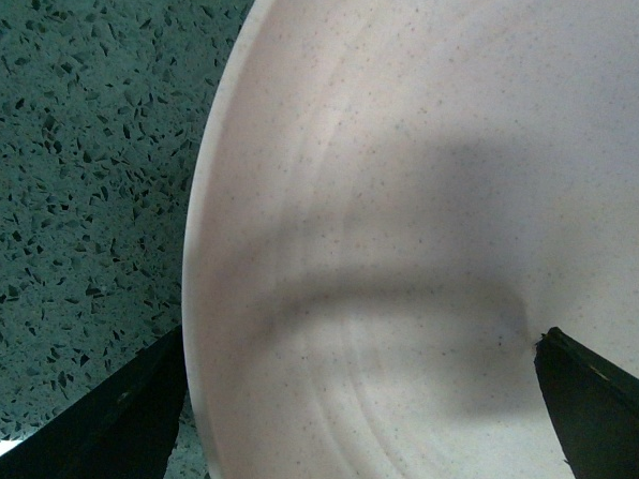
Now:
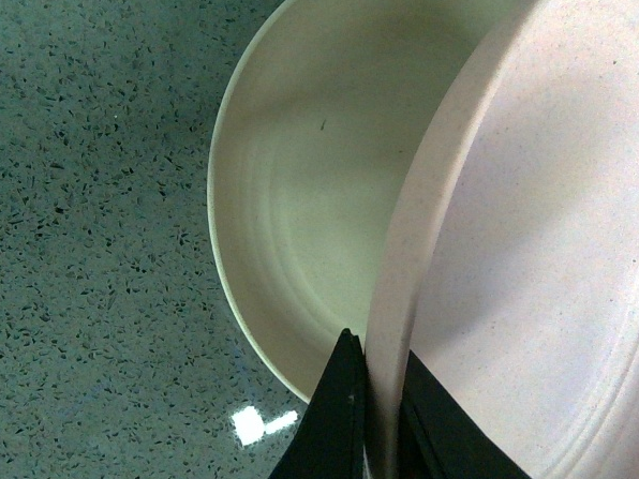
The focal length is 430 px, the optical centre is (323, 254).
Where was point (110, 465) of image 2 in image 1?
out of view
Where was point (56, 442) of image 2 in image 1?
out of view
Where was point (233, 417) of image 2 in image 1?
out of view
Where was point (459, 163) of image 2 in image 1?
moved
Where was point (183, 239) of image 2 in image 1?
out of view
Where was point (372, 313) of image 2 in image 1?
moved
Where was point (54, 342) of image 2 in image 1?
out of view
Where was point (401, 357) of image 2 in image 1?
moved
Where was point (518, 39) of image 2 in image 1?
moved
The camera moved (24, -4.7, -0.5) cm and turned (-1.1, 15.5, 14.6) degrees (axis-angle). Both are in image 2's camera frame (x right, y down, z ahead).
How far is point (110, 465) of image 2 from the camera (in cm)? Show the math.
Match in image 1: out of view, so can't triangulate
Depth ≈ 17.5 cm
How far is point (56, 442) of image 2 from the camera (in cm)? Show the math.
Match in image 1: out of view, so can't triangulate
Depth ≈ 16.8 cm
